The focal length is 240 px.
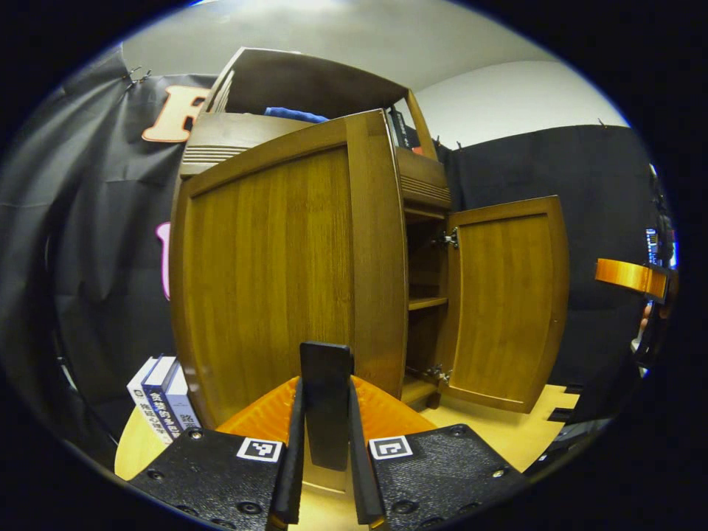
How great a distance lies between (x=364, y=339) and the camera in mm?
149

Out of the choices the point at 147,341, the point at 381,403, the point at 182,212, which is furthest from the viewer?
the point at 147,341

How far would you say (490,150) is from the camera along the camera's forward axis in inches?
37.14

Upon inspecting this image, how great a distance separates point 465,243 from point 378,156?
412 millimetres

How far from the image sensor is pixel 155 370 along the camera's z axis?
9.74 inches

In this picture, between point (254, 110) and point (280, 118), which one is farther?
point (254, 110)

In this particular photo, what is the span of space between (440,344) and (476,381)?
0.15 m

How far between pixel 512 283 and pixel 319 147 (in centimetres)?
44.7

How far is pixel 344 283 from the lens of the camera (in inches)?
6.21

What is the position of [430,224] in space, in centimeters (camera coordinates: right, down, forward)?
(19.4, -11.5, 56.4)

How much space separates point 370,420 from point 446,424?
1.837 ft

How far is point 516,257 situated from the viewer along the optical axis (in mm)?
391

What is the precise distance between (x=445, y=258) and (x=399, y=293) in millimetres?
432

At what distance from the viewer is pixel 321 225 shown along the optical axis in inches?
6.30

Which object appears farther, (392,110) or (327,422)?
(392,110)

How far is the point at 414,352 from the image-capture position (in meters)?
0.61

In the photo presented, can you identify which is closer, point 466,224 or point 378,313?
point 378,313

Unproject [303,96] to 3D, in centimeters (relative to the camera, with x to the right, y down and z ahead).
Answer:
(-13.7, -62.9, 56.7)

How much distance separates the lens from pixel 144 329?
1.383 ft

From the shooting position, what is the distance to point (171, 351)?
47.1 centimetres

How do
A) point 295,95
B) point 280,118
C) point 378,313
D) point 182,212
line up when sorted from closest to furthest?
point 378,313, point 182,212, point 280,118, point 295,95

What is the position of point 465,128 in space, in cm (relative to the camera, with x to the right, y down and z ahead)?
(82.0, -106.6, 124.6)

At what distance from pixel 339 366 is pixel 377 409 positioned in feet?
0.12
